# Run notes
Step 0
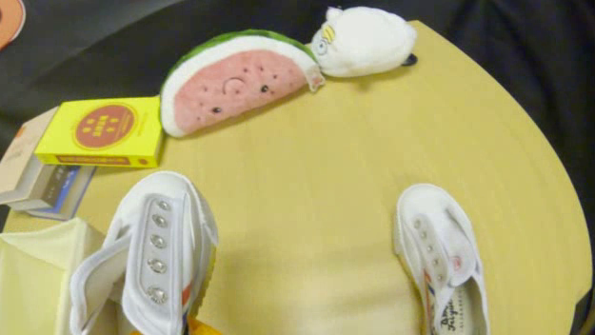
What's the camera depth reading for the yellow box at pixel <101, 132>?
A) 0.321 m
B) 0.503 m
B
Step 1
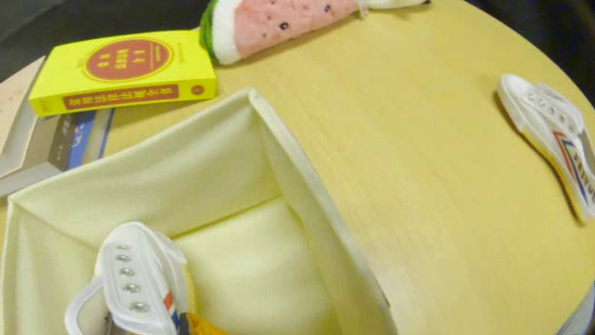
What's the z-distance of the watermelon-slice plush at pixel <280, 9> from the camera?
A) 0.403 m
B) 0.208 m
A
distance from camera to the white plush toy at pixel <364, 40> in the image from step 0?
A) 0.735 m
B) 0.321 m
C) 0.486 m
C
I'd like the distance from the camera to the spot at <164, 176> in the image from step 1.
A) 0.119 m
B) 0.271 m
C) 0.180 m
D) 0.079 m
C
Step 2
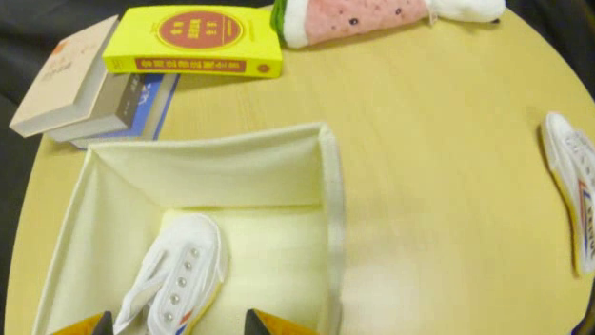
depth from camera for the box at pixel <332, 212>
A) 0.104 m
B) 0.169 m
B
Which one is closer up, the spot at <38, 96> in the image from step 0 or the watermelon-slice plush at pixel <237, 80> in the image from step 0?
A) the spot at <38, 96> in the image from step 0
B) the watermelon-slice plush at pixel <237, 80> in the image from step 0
B
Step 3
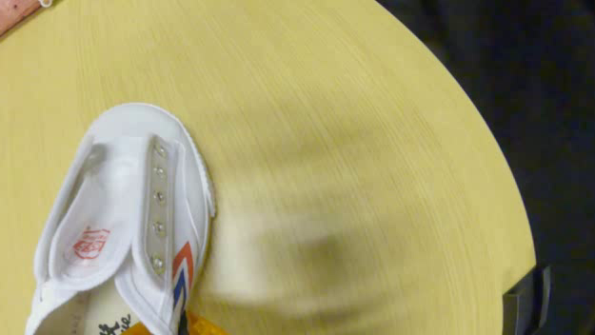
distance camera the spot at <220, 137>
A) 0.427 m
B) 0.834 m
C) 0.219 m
C
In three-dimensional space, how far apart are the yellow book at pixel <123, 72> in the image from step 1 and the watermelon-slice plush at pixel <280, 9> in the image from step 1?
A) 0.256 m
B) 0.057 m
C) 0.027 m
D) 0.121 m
A
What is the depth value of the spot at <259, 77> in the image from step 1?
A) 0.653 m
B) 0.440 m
B
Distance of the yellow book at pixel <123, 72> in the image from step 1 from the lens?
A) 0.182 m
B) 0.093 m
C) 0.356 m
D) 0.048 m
C
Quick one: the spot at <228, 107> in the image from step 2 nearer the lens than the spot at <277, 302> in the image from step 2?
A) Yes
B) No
B
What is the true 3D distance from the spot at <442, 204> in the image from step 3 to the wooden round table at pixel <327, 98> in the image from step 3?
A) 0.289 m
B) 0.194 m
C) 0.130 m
C
